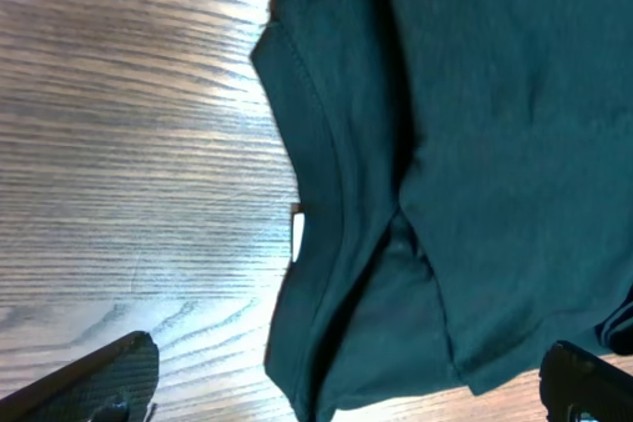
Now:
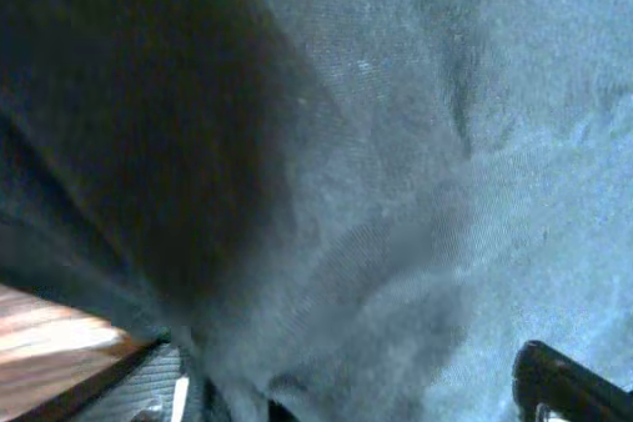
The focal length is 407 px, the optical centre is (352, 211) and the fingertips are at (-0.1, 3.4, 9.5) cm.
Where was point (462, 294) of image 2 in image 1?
[512, 203]
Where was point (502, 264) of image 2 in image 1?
[536, 193]
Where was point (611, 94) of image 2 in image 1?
[616, 111]
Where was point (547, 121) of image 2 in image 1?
[576, 116]
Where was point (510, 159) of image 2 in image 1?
[553, 132]
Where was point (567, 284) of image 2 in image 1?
[574, 219]
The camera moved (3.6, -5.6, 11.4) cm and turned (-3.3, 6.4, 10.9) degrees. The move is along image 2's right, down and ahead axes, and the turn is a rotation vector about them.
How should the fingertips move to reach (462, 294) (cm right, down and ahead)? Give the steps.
Match in image 1: (512, 203)
Lens distortion: small
Corrected for the turn = (512, 203) rotated by (3.3, -6.4, -10.9) degrees = (456, 155)
Shift in y = 155 − 294 = -139 px
Pixels from centre = 155 − 211 = -56 px
Depth = (focal length × move down − pixels from centre × move ahead) / shift = (407 × (-5.6) − (-56) × 11.4) / (-139) = (-2279.2 − (-638.4)) / (-139) = -1640.8 / (-139) = 11.8 cm
Right of the camera = (x − centre x) × depth / focal length = (462 − 352) × 11.8 / 407 = 3.2 cm
Down from the camera = (y − centre y) × depth / focal length = (294 − 211) × 11.8 / 407 = 2.4 cm
From the fingertips = (right, down, depth) − fingertips = (3.2, 2.4, 11.8) − (-0.1, 3.4, 9.5) = (3.3, -1.0, 2.3) cm
Between the fingers? no
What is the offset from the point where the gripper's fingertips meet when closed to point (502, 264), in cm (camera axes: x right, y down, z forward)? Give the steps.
Match in image 1: (536, 193)
Lens distortion: small
Corrected for the turn = (536, 193) rotated by (3.3, -6.4, -10.9) degrees = (476, 142)
Shift in y = 142 − 264 = -122 px
Pixels from centre = 142 − 211 = -69 px
Depth = (focal length × move down − pixels from centre × move ahead) / shift = (407 × (-5.6) − (-69) × 11.4) / (-122) = (-2279.2 − (-786.6)) / (-122) = -1492.6 / (-122) = 12.2 cm
Right of the camera = (x − centre x) × depth / focal length = (502 − 352) × 12.2 / 407 = 4.5 cm
Down from the camera = (y − centre y) × depth / focal length = (264 − 211) × 12.2 / 407 = 1.6 cm
From the fingertips = (right, down, depth) − fingertips = (4.5, 1.6, 12.2) − (-0.1, 3.4, 9.5) = (4.6, -1.8, 2.7) cm
Between the fingers? no
